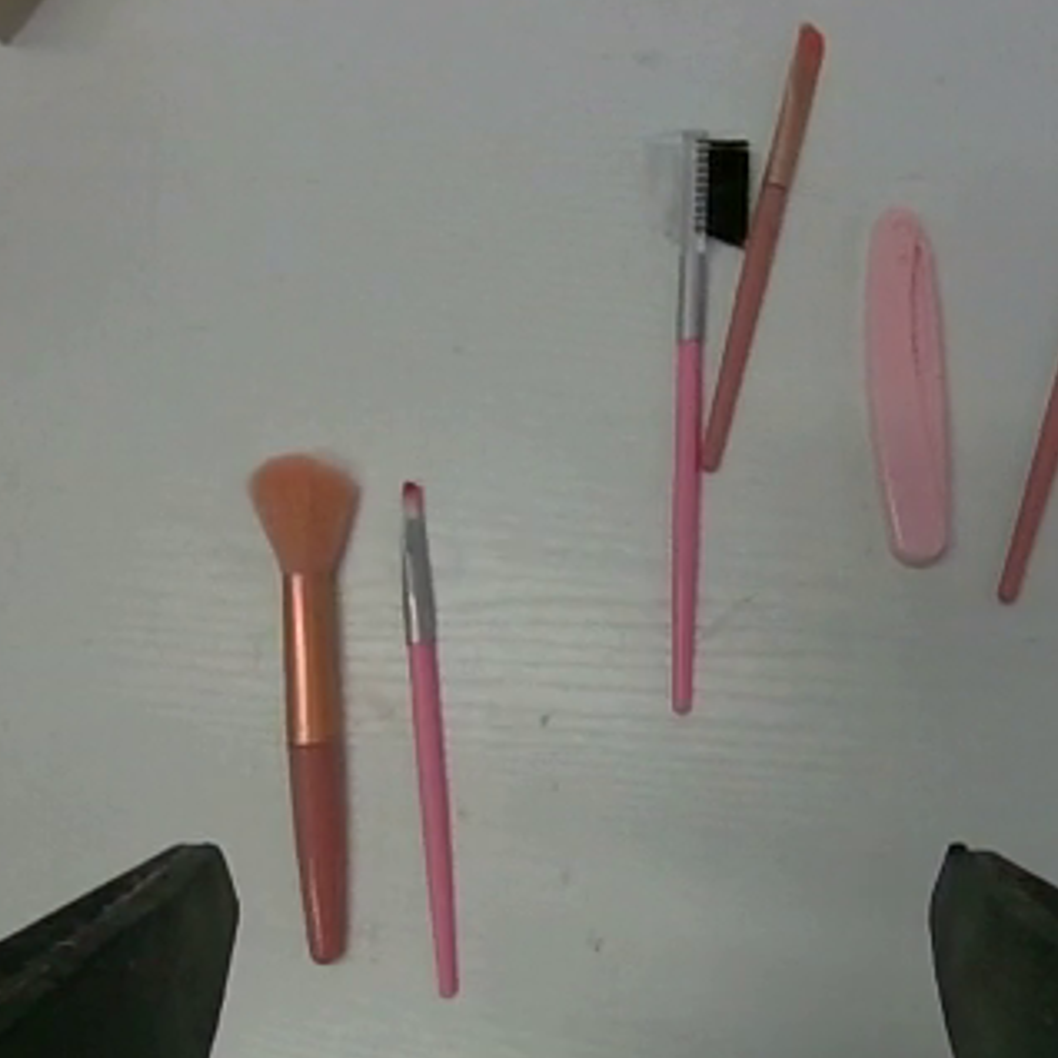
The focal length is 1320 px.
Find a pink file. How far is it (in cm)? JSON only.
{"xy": [909, 427], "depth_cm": 29.1}
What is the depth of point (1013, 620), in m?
0.285
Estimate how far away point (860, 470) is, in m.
0.292
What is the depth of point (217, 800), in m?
0.309
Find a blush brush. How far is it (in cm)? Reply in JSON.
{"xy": [311, 733], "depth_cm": 29.9}
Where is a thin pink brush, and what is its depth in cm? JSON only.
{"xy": [427, 750], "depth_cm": 30.1}
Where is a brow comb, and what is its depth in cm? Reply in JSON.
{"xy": [683, 400], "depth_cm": 29.7}
